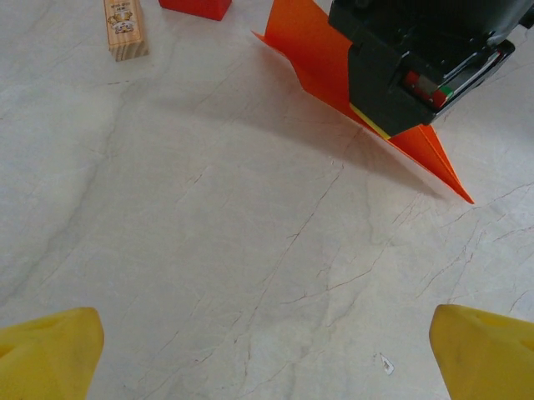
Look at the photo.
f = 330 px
[INFO] claw tip to the tan block distance: 273 mm
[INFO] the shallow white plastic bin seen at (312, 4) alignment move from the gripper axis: not in view
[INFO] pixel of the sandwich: not in the image
